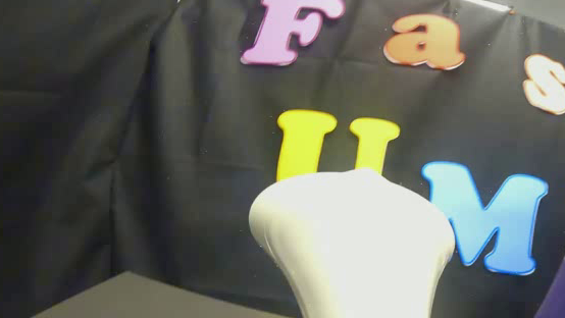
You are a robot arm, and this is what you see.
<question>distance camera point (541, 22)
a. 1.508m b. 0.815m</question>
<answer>b. 0.815m</answer>
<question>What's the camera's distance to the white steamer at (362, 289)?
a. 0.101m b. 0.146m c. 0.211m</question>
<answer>a. 0.101m</answer>
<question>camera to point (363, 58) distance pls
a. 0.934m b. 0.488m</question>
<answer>a. 0.934m</answer>
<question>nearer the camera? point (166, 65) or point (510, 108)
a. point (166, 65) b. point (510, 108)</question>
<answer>b. point (510, 108)</answer>
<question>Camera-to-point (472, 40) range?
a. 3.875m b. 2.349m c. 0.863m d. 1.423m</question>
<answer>c. 0.863m</answer>
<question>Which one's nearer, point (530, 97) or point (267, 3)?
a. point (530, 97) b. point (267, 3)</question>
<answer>a. point (530, 97)</answer>
